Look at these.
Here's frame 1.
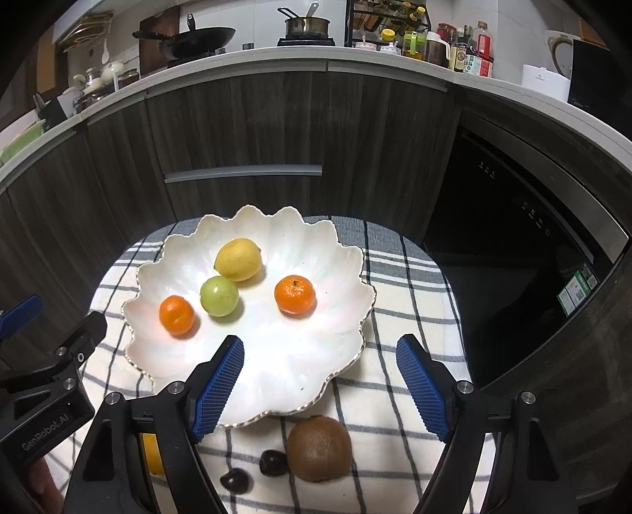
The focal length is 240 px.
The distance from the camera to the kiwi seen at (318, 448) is 15.7 centimetres.
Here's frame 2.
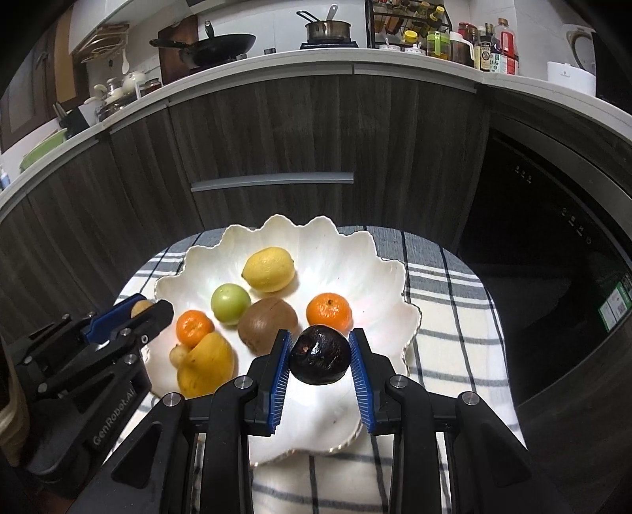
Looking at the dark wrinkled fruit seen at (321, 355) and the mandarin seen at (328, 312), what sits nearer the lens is the dark wrinkled fruit.
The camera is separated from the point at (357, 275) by 28.6 centimetres.
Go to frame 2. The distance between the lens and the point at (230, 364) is 21.6 centimetres.
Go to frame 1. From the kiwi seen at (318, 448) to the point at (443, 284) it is 29.0 centimetres.
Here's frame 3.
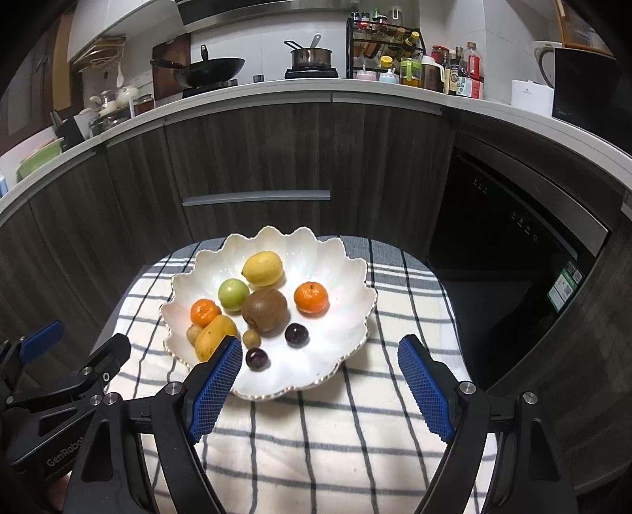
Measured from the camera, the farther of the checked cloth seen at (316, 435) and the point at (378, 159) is the point at (378, 159).
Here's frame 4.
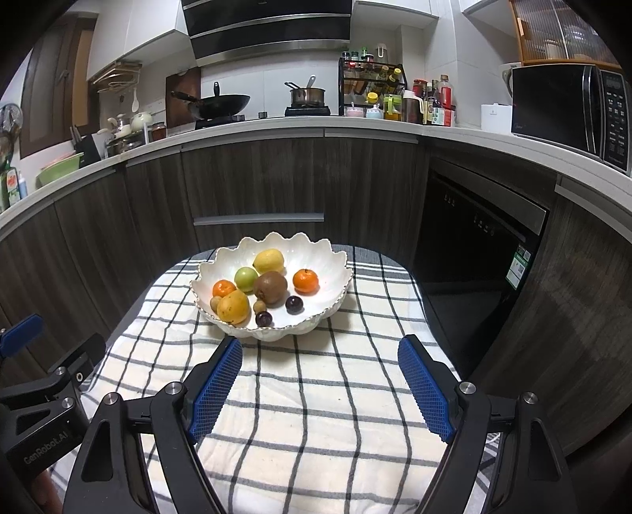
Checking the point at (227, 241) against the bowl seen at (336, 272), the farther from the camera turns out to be the point at (227, 241).
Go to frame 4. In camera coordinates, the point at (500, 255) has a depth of 43.3 centimetres.
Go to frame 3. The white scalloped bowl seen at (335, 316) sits 33.5 centimetres from the camera.
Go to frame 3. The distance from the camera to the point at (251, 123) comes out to 64.9 centimetres.
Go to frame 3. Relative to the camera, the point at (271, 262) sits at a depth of 35.7 centimetres.
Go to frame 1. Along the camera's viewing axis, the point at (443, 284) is 33.9 centimetres out.
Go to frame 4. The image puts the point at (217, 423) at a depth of 24.1 centimetres.
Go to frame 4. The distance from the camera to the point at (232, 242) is 103.9 centimetres.
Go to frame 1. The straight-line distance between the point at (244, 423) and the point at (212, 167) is 79.5 centimetres.
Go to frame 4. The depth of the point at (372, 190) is 89.7 centimetres.
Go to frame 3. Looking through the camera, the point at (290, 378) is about 26.5 centimetres away.
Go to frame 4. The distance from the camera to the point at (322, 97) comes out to 91.8 centimetres.
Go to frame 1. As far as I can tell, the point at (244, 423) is 15.1 centimetres from the camera.
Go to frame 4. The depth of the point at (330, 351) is 35.1 centimetres.
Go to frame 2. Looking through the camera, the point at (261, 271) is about 27.2 centimetres away.
